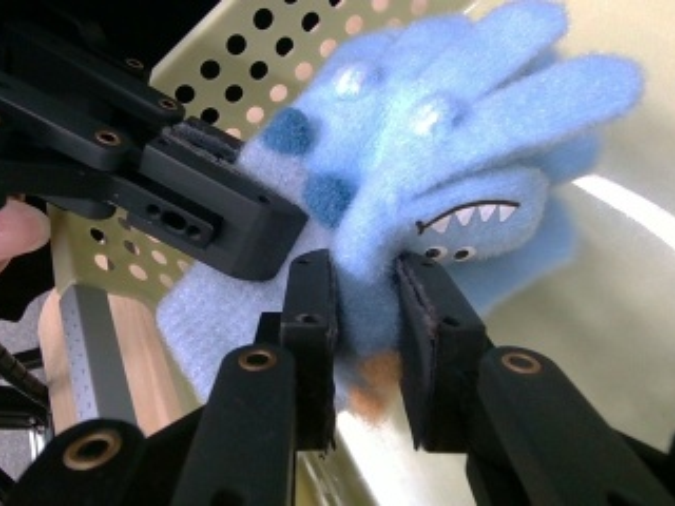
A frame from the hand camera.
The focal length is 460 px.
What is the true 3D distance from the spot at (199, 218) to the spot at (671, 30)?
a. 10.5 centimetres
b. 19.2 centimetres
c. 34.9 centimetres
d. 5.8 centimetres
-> b
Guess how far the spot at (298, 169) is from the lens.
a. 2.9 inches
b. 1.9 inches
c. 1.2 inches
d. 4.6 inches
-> d
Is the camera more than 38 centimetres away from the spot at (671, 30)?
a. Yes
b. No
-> b
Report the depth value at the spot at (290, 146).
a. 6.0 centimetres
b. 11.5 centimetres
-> b
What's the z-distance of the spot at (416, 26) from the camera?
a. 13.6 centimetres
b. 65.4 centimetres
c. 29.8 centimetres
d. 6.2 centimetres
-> a
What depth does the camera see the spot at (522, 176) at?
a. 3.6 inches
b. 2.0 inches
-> a
